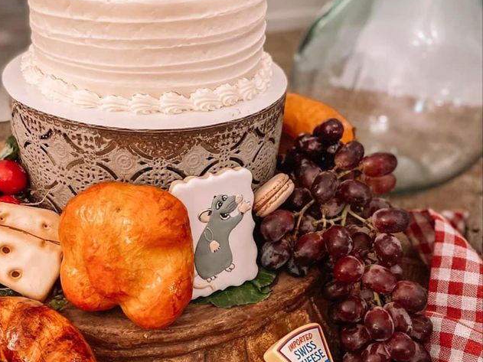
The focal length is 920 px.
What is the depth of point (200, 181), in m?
0.72
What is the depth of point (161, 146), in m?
0.71
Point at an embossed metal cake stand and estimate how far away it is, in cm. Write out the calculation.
Pixel: (138, 141)
Edge pixels: (19, 144), (279, 137)
Span in the image = √((279 - 19)² + (144 - 137)²) = 260 px
True span ≈ 20.5 cm
Distance from the camera = focal length · true span / span in the image = 920 · 20.5 / 260 = 72.5 cm
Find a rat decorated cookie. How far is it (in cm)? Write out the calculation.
Pixel: (220, 229)
Edge pixels: (216, 174), (225, 287)
Span in the image = √((225 - 216)² + (287 - 174)²) = 113 px
True span ≈ 9.1 cm
Distance from the camera = focal length · true span / span in the image = 920 · 9.1 / 113 = 74.1 cm
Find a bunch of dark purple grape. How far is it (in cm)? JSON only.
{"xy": [351, 256], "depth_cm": 77.0}
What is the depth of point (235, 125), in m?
0.73
